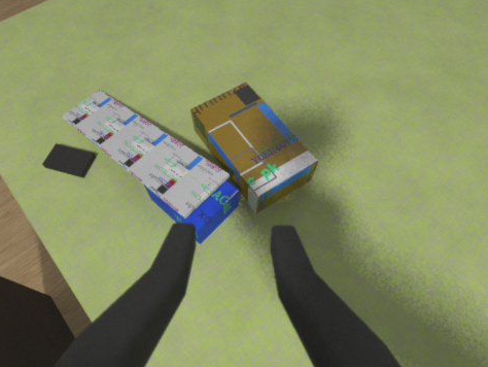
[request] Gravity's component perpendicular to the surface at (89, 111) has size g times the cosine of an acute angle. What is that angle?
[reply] 12°
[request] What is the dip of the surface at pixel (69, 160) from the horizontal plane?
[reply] 0°
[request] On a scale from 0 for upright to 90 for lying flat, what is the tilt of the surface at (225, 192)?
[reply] 89°
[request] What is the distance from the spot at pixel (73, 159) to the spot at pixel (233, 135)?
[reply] 18.9 cm
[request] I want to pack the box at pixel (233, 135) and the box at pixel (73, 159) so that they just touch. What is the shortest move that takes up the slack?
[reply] 12.1 cm
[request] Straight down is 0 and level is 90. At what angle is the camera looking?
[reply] 29°
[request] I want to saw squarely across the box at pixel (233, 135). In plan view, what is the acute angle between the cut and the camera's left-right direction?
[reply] 35°
